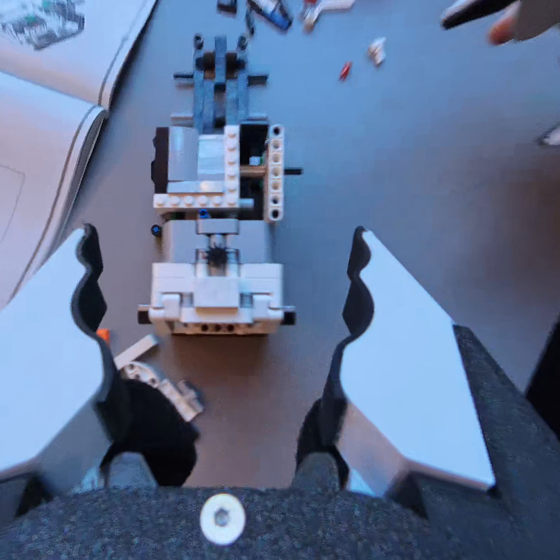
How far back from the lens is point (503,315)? Point (503,315) sits about 28.5 cm away.
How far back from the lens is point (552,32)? Point (552,32) sits about 30.7 cm away.
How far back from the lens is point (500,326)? Point (500,326) sits about 28.4 cm away.
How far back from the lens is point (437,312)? Point (437,312) sits about 9.9 cm away.
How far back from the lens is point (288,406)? Point (288,406) sits about 25.8 cm away.
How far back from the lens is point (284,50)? Point (284,50) sits about 27.7 cm away.
